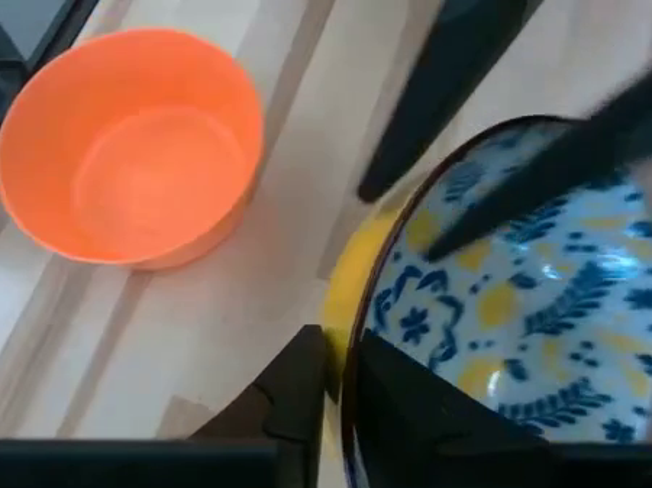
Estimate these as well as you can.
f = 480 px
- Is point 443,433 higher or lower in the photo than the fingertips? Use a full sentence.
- Point 443,433 is lower in the photo.
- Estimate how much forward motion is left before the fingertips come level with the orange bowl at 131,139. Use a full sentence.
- Measured along the approach axis, the fingertips are short of the orange bowl at 131,139 by 0.161m.
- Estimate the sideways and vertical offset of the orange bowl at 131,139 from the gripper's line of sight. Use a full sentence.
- To face the orange bowl at 131,139 head-on, the hand should translate 0.095m to the left and 0.031m up.
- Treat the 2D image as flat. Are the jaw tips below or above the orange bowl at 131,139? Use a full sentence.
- In the 2D image, the jaw tips are below the orange bowl at 131,139.
